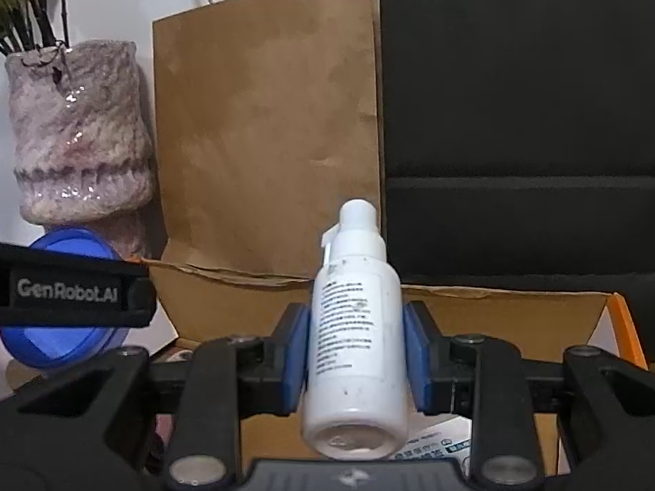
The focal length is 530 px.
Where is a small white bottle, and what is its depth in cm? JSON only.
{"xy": [356, 416], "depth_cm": 10.4}
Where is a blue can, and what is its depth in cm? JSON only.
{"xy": [43, 349], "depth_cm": 17.1}
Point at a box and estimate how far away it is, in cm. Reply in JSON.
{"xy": [206, 304], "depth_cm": 35.0}
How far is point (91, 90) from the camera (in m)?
0.375
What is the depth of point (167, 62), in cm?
42.3
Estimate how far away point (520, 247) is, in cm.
31.4
